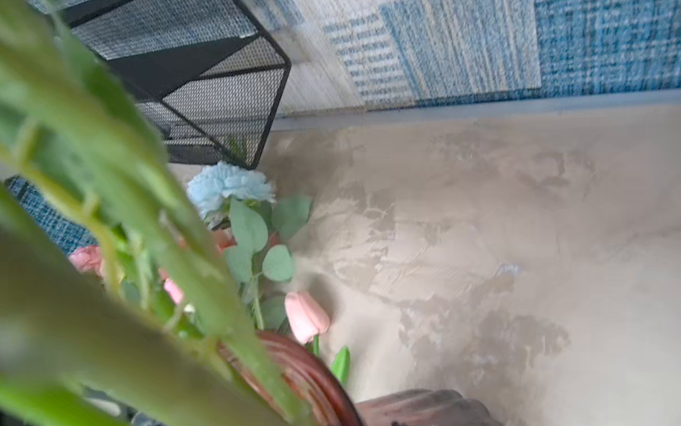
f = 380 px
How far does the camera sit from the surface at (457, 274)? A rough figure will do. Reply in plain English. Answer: That's 32 centimetres.
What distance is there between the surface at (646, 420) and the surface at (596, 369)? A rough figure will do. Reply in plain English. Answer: About 4 centimetres, straight-line.
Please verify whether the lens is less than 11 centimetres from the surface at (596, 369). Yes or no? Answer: No.
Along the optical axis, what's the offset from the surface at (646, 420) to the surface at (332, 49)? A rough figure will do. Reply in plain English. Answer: Approximately 21 centimetres.
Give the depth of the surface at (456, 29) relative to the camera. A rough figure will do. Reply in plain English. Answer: Its depth is about 35 centimetres.
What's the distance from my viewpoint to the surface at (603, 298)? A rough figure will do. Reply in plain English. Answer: 25 centimetres from the camera.
